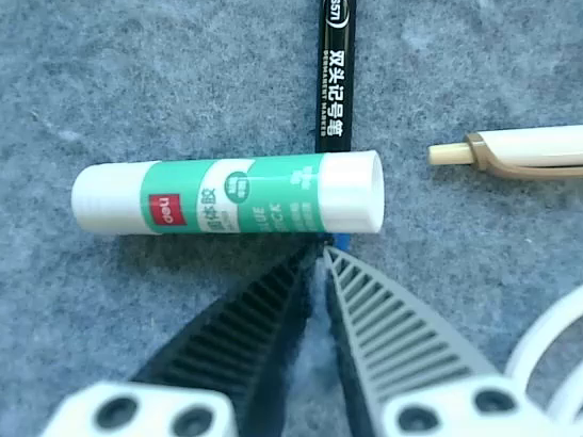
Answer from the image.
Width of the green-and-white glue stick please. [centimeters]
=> 1.9 centimeters
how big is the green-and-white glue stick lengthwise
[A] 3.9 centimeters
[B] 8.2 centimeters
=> [B]
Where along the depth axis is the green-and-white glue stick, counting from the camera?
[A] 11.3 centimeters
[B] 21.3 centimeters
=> [A]
